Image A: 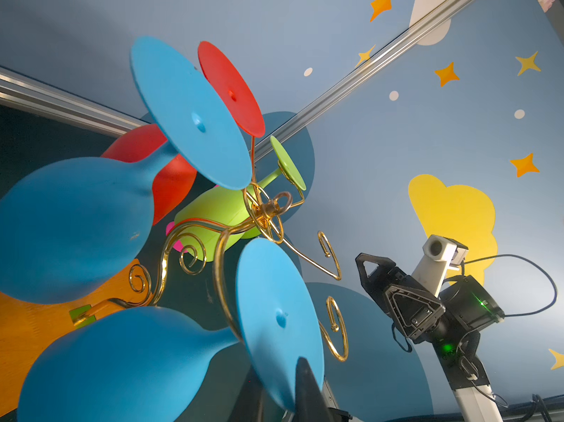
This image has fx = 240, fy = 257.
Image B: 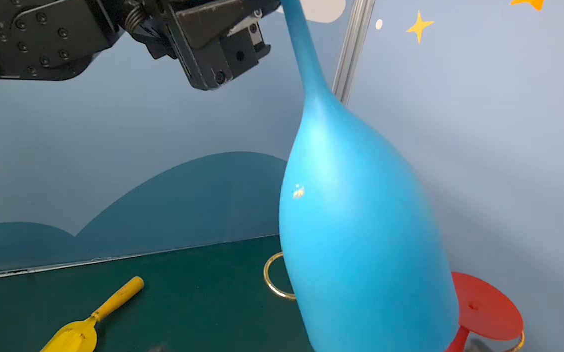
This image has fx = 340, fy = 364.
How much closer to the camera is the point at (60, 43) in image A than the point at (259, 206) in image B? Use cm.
58.5 cm.

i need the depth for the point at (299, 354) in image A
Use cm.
Around 10.3 cm.

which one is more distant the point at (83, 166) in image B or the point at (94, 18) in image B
The point at (83, 166) in image B.

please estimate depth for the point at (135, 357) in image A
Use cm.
Around 11.6 cm.

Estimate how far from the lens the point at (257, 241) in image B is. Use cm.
Around 89.8 cm.

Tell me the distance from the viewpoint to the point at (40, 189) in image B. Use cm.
Around 68.8 cm.

